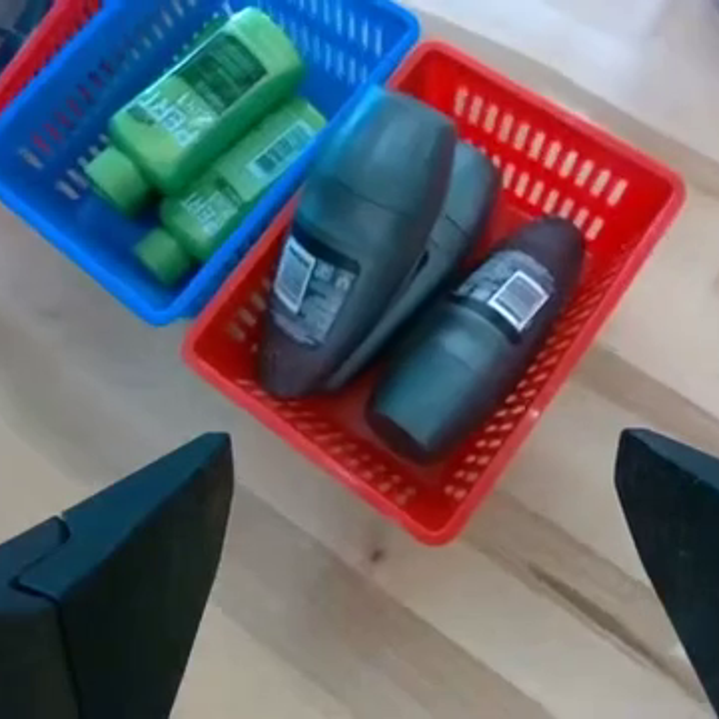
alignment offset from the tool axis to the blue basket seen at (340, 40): Left: 28 millimetres, then up: 85 millimetres.
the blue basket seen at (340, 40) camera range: 281 millimetres.
